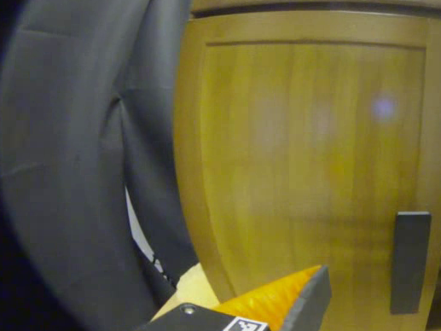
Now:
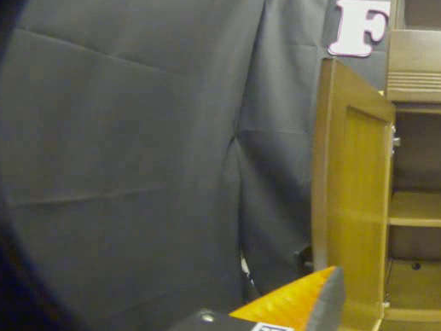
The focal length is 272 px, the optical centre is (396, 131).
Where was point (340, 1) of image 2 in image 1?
out of view
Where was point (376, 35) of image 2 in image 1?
out of view
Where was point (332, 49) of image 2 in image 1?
out of view
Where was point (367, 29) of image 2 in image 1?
out of view
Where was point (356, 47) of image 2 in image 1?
out of view
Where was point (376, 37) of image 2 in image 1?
out of view
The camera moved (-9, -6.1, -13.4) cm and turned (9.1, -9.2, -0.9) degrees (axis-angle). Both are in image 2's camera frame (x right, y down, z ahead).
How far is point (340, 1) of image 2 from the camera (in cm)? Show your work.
Match in image 1: out of view, so can't triangulate
Depth ~ 110.7 cm
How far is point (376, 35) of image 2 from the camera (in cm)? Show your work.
Match in image 1: out of view, so can't triangulate
Depth ~ 110.2 cm
